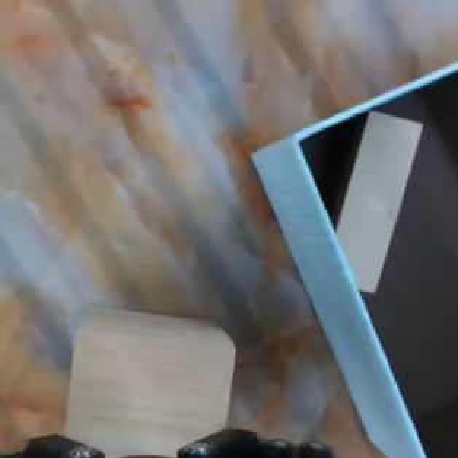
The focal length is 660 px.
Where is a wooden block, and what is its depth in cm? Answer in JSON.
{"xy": [152, 382], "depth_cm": 24.2}
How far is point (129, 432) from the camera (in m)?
0.24
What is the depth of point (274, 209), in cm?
29.2
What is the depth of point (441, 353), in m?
0.30
